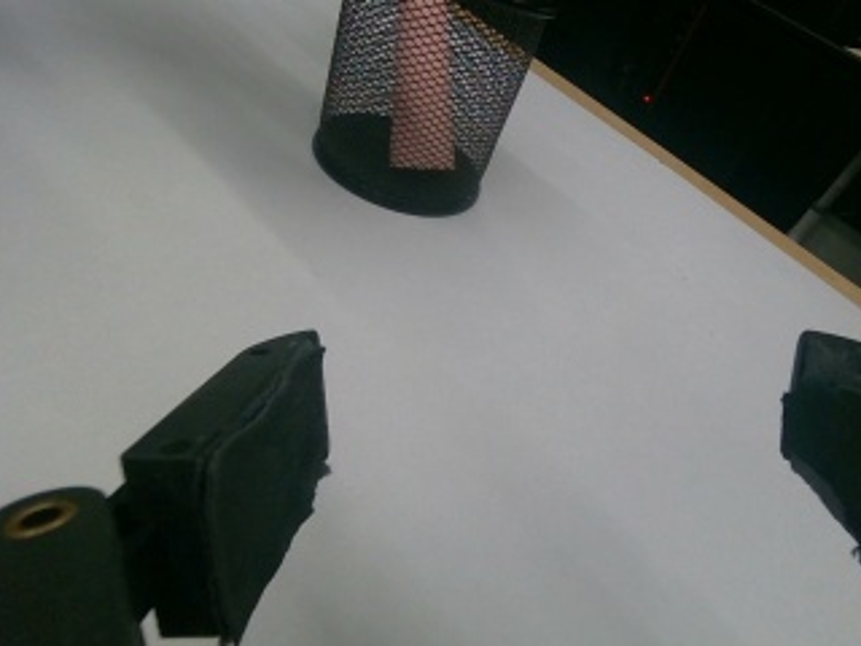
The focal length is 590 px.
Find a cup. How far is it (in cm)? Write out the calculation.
Location: (415, 109)
Edge pixels: (329, 70), (507, 114)
Span in pixels = √((507 − 329)² + (114 − 70)²) = 183 px
Real span ≈ 7.7 cm
Depth = focal length × real span / span in pixels = 590 × 7.7 / 183 = 24.8 cm
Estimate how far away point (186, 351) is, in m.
0.169
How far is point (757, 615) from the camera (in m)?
0.177
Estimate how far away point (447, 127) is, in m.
0.245
